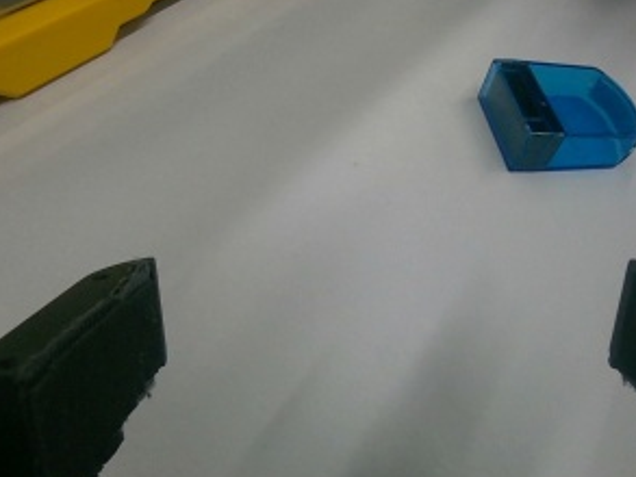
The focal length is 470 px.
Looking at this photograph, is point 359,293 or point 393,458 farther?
point 359,293

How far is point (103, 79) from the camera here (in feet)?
0.727

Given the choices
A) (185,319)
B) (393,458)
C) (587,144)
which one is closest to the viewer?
(393,458)

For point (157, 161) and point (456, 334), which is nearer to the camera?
point (456, 334)

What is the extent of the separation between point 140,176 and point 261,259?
2.43 inches

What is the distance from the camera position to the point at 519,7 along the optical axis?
0.927 feet

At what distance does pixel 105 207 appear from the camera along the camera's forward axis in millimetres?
179

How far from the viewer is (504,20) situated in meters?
0.272

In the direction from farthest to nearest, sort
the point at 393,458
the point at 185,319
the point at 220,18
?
the point at 220,18 > the point at 185,319 > the point at 393,458

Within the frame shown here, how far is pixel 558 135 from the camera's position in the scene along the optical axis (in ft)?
0.600

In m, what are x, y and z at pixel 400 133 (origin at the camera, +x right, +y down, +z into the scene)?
(0.037, -0.047, 0.210)

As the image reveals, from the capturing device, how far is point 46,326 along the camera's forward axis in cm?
6.6

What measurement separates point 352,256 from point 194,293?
56 mm

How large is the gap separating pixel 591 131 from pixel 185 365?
19.5 cm

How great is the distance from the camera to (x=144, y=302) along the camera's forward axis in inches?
3.24

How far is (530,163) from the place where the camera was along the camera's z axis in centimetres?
19.5

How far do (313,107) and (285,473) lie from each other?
153 millimetres

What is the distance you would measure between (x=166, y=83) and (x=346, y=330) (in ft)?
0.479

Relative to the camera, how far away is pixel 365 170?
19.6cm

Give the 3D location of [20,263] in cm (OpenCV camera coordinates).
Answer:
(-10.0, 0.8, 16.4)

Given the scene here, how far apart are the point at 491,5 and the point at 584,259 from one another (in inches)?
7.26

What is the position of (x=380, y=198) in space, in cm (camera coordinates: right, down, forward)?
(2.5, -1.6, 18.7)

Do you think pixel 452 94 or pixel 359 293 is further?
pixel 452 94
